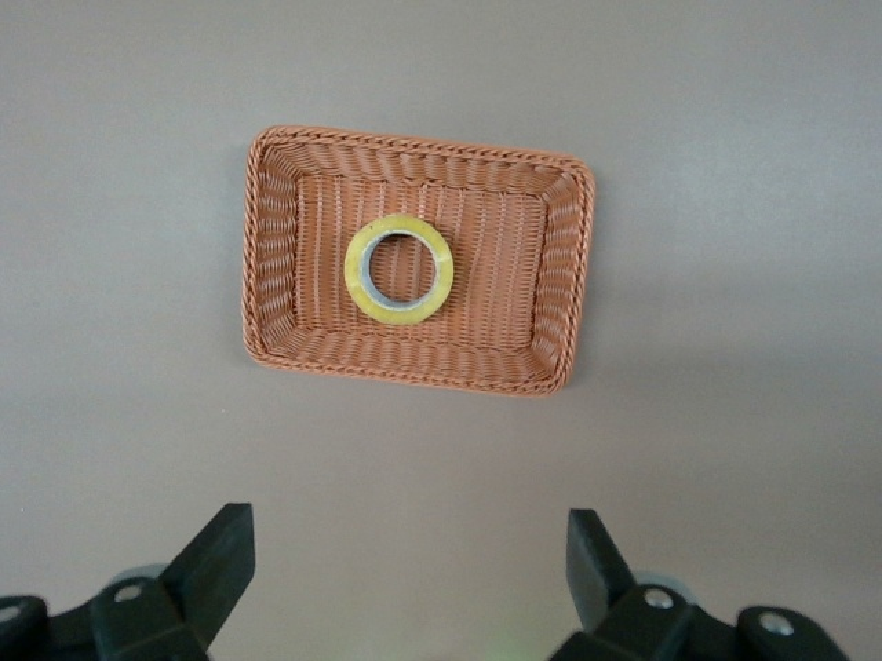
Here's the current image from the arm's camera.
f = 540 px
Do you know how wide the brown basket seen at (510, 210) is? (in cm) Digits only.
24.3
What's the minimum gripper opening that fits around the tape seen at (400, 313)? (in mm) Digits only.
111
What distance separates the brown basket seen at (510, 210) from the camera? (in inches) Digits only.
22.8
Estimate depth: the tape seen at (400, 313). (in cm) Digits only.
56.0
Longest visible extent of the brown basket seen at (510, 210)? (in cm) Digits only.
34.3
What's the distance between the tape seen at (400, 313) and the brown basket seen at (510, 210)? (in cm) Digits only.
16.4
